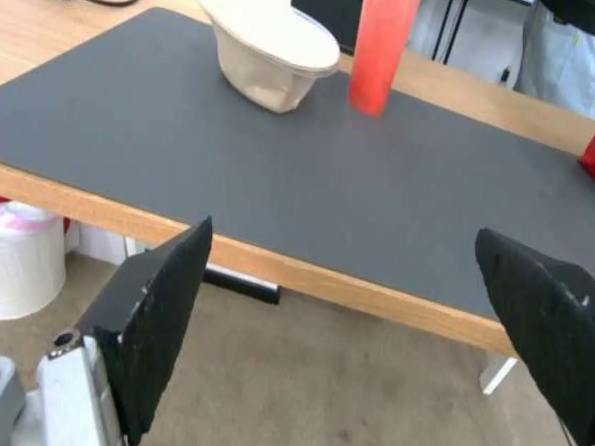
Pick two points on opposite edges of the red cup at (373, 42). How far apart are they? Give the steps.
Actual size ≈ 6.0 cm
Edge pixels: (357, 38), (402, 51)
Apparent size = √((402 - 357)² + (51 - 38)²) = 47 px
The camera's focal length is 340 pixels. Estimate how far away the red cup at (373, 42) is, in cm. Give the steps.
Distance = focal length × actual size / apparent size = 340 × 6.0 / 47 = 43.4 cm
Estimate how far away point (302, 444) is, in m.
0.966
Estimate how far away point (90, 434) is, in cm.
6.4
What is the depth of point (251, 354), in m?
1.097
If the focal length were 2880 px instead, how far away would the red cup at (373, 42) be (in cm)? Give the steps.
Distance = focal length × actual size / apparent size = 2880 × 6.0 / 47 = 367.7 cm
